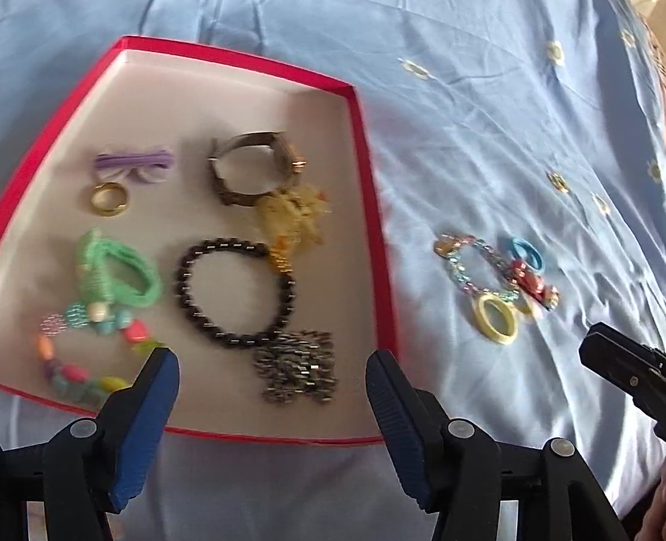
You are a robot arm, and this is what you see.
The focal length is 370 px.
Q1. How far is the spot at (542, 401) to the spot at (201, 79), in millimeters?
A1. 357

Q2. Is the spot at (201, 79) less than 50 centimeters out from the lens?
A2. yes

